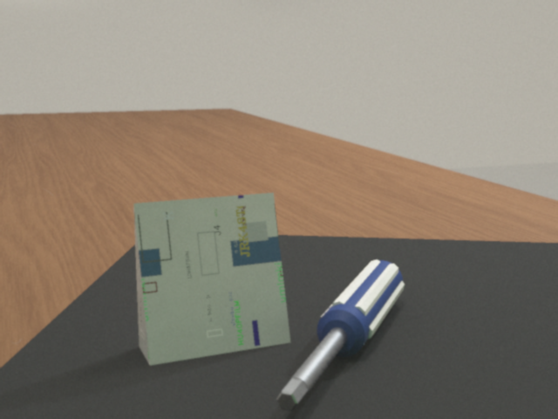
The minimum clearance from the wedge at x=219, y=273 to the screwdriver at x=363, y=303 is 0.014 meters.
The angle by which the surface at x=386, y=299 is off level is 67 deg.
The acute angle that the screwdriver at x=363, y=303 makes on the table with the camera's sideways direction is 69 deg.
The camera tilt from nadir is 77 deg.
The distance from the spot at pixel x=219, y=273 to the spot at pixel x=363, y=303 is 0.057 meters.
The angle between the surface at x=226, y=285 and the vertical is 18 deg.
